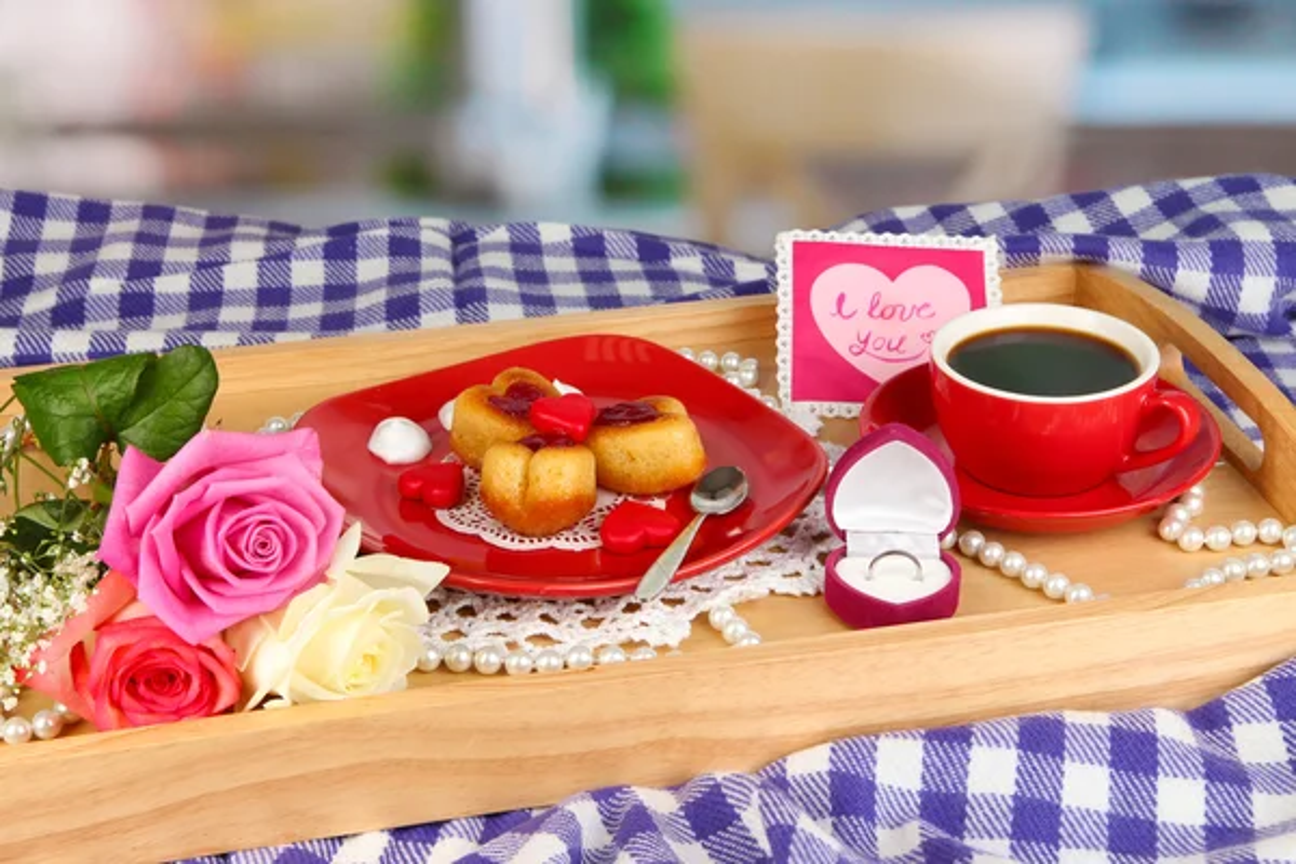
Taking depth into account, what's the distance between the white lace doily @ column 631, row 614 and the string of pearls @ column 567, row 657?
44 millimeters.
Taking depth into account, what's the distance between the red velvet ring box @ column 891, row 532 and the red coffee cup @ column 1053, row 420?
79 millimeters.
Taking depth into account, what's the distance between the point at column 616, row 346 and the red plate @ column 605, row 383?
18 millimeters.
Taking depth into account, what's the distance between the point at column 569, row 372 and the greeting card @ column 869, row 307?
131 millimeters.
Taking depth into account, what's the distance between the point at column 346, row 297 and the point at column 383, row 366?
233 millimeters.
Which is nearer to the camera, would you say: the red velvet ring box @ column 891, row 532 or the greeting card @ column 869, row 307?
The red velvet ring box.
